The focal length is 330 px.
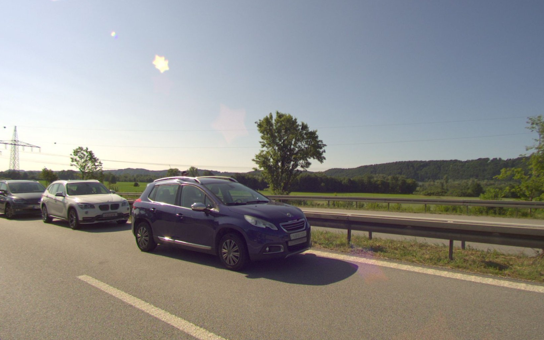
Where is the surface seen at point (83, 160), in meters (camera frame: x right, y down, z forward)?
(-37.12, -1.91, 63.53)

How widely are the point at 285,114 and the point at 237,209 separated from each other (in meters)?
27.6

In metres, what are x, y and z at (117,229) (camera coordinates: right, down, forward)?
(-4.81, 1.81, 10.09)

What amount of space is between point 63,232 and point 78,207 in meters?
0.84

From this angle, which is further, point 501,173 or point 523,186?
point 501,173

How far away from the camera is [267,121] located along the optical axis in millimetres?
30267

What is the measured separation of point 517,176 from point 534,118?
3.32 meters

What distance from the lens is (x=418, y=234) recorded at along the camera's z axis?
612 centimetres

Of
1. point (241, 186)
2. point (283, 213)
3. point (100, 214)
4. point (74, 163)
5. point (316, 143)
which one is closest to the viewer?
point (283, 213)

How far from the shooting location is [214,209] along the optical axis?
564 centimetres

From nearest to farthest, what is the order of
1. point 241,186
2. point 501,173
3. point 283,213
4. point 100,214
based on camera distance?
point 283,213
point 241,186
point 100,214
point 501,173

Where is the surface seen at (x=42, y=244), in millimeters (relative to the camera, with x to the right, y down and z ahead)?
(-5543, 1748, 7712)

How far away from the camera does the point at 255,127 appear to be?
3184cm

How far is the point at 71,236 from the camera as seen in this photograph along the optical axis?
28.6 feet

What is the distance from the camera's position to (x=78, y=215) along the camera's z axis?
32.5ft

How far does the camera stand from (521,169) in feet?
65.4

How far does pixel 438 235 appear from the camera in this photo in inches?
232

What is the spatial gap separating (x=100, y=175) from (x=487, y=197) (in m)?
63.8

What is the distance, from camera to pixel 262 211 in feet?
17.6

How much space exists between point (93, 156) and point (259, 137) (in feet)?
151

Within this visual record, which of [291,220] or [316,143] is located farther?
[316,143]

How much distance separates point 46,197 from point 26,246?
4.92 metres

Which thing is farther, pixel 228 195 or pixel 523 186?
pixel 523 186
